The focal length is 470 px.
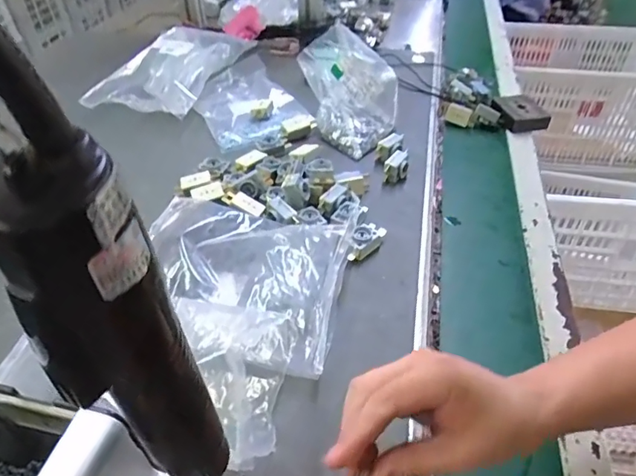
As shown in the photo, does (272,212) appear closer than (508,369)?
No

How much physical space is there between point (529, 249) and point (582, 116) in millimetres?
1083

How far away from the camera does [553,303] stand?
20.29 inches

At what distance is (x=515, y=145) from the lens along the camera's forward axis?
0.757 m

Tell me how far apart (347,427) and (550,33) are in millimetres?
1938

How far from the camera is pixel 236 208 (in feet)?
1.770

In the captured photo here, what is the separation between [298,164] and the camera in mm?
602

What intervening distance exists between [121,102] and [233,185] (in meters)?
0.272

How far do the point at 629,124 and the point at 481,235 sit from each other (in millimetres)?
1201

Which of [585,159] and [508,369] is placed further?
[585,159]

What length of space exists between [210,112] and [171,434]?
599 mm

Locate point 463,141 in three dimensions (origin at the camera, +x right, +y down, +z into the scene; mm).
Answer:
(239, -159, 779)

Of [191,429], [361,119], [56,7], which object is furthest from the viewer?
[56,7]

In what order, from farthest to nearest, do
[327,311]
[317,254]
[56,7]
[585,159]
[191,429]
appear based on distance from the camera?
[56,7]
[585,159]
[317,254]
[327,311]
[191,429]

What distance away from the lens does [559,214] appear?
2.922 ft

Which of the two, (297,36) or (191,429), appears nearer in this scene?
(191,429)

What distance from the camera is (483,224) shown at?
1.966ft

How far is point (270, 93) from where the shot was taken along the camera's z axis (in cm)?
76.5

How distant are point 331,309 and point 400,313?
7.1cm

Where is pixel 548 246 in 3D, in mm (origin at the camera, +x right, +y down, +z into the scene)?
(280, 11, 579)

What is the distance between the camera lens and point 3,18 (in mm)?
1878

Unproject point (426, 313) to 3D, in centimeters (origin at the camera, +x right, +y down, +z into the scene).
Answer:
(11.7, 8.2, 51.4)

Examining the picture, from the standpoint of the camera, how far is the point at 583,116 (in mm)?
1432
